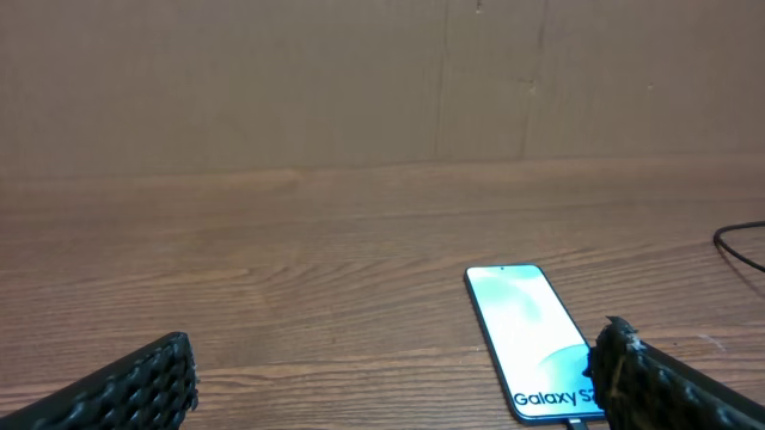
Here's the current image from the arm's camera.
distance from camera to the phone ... 30.3 centimeters
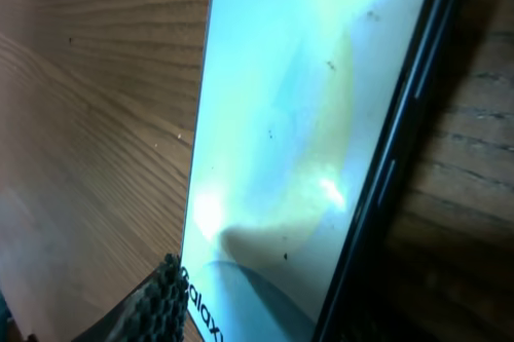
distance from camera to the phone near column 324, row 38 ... 7.7 centimeters
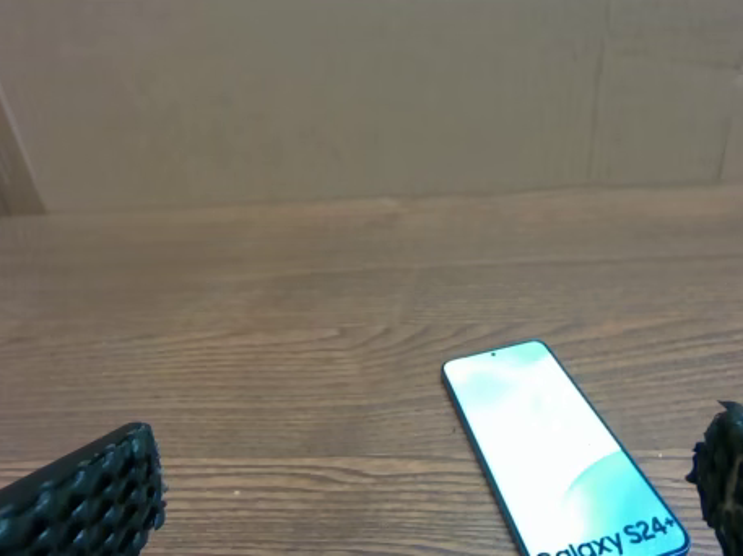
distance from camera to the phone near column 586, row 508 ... 25.5 centimeters
